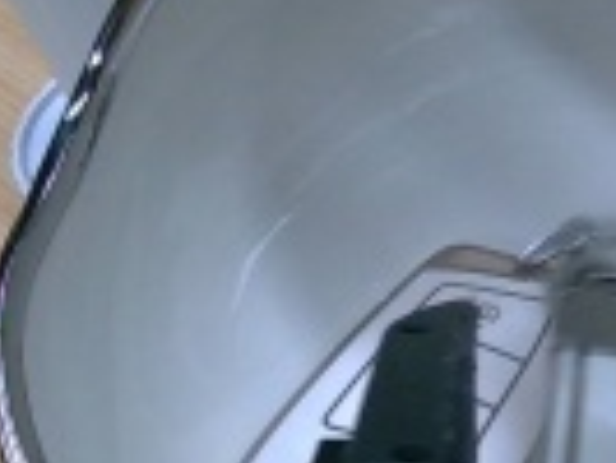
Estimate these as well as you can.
- Pixel [335, 127]: more than 10 centimeters from the lens or not? Answer in JSON.
- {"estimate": true}
- Does the camera see pixel [136, 270] from a shorter distance than pixel [331, 354]? Answer in JSON.
- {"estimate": true}
- How far is pixel [446, 25] located from pixel [331, 354]? (Unit: centimetres) Answer in JSON.
- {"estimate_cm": 5.4}
